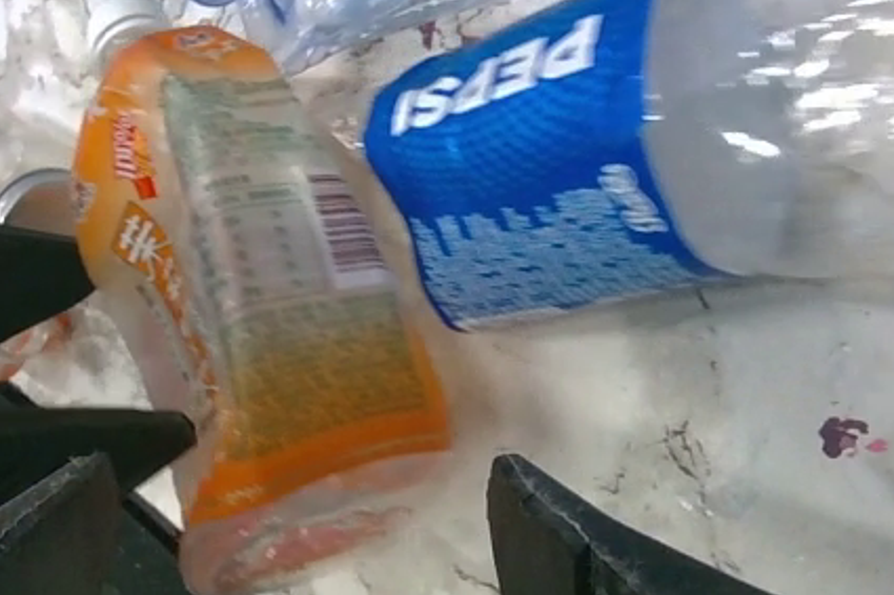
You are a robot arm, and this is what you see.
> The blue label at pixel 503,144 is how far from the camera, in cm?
about 16 cm
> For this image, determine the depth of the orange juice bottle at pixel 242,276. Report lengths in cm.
about 19 cm
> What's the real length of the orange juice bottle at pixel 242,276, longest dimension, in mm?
about 146 mm
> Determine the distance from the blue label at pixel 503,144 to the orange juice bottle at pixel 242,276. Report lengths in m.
about 0.06 m
